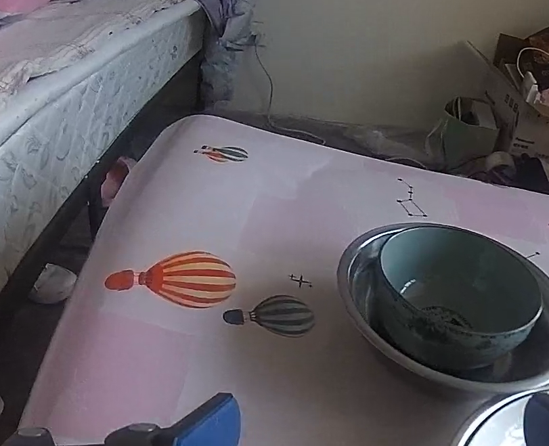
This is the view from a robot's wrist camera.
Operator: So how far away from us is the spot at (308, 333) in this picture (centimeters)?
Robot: The depth is 34.2 centimeters.
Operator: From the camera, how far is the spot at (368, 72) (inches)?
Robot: Depth: 70.5 inches.
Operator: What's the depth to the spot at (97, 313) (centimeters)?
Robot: Roughly 33.4 centimeters.
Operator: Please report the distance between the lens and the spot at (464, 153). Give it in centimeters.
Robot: It's about 155.8 centimeters away.
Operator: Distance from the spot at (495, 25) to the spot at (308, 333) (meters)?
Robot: I get 1.696 meters.
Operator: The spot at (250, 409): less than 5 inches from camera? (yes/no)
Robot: No.
